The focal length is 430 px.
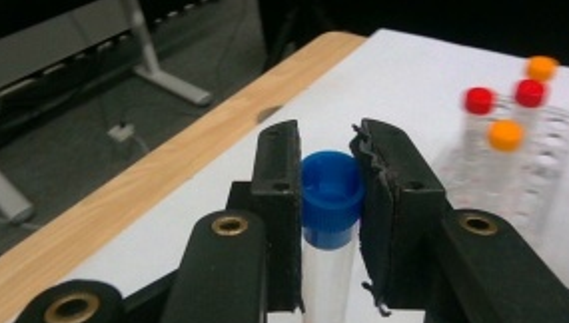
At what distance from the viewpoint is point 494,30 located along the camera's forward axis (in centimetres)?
100.5

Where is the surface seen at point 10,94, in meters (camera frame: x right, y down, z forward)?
(-1.215, -0.298, 1.913)

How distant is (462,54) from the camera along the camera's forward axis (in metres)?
0.585

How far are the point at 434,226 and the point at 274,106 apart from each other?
19.83 inches

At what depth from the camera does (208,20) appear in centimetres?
232.8

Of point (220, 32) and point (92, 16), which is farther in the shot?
point (220, 32)

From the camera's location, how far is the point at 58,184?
1430mm

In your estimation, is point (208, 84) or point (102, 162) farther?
point (208, 84)

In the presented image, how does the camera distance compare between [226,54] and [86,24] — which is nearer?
[86,24]

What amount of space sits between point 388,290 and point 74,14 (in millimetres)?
1773

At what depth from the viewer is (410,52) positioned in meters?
0.603

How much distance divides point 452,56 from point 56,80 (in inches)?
74.87

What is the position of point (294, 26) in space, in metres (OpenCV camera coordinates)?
(0.038, -0.510, 1.621)

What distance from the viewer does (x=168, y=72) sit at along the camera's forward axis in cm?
192.8

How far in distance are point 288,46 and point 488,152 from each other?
1470 millimetres

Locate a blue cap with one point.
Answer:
(330, 194)

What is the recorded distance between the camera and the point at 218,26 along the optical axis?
88.64 inches

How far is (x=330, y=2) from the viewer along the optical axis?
4.703 ft
